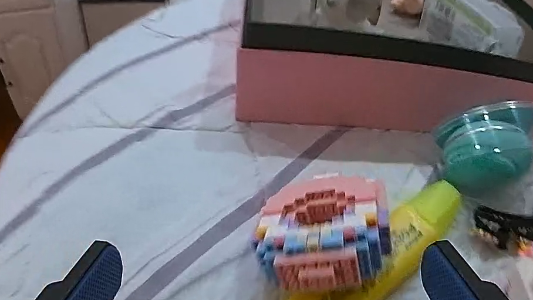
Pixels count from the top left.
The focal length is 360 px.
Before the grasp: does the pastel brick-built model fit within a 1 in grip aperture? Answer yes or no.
No
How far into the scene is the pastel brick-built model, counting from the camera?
About 4.6 in
